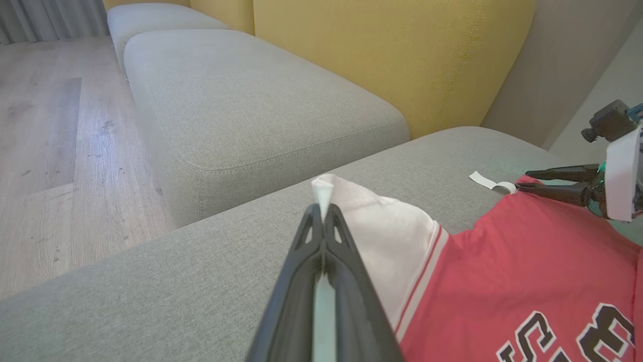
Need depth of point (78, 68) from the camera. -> 156.3 cm
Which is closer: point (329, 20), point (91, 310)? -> point (91, 310)
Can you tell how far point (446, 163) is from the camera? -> 38.1 cm
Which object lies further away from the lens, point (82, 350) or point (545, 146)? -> point (545, 146)
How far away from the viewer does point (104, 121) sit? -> 108.1 cm
